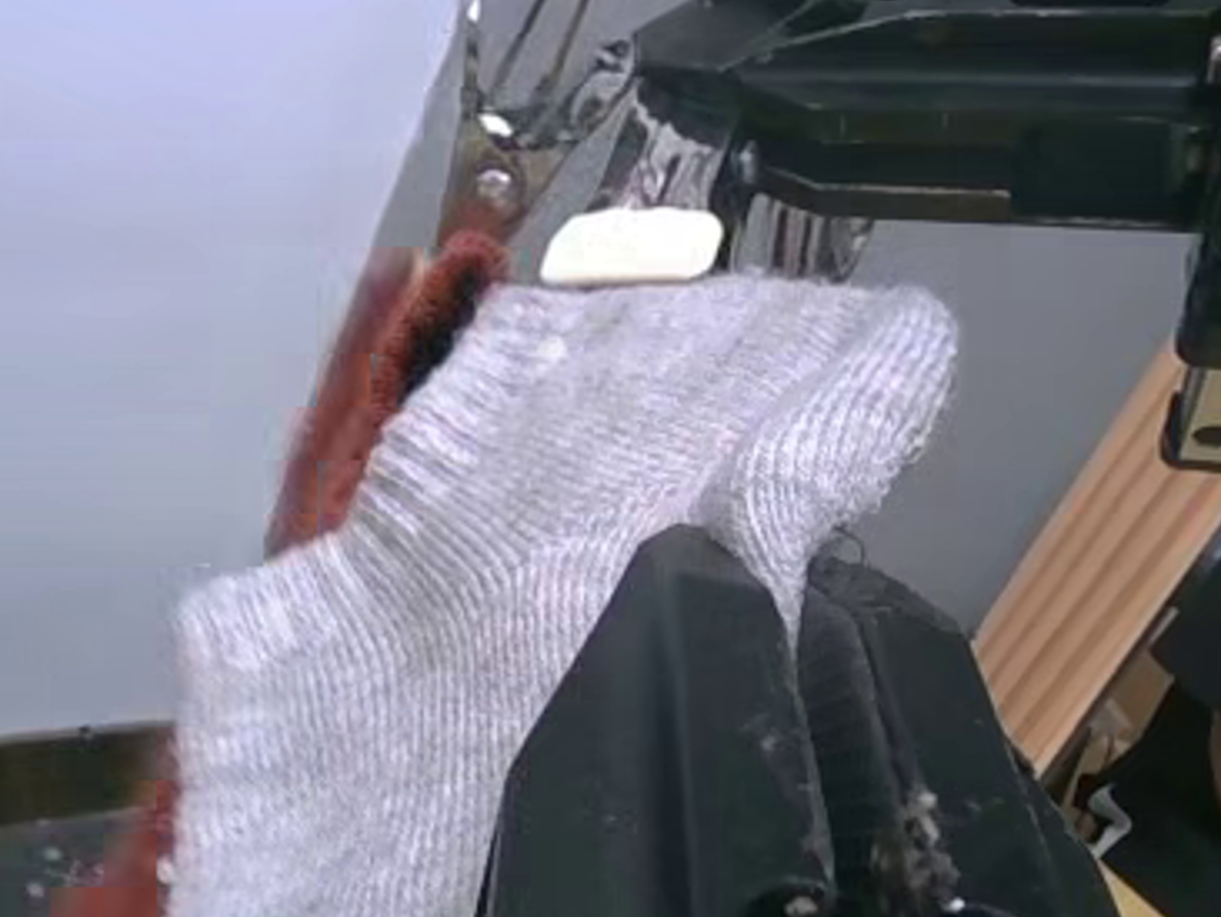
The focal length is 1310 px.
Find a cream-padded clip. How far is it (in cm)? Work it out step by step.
Position in the image: (618, 245)
Edges: (548, 246), (718, 246)
Apparent size = 718 - 548 = 170 px
Physical size ≈ 1.8 cm
Depth = focal length * physical size / apparent size = 1310 * 1.8 / 170 = 13.9 cm
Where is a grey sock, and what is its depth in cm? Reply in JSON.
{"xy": [375, 671], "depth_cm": 11.2}
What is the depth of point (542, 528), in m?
0.113
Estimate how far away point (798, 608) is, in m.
0.089
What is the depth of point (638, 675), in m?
0.072
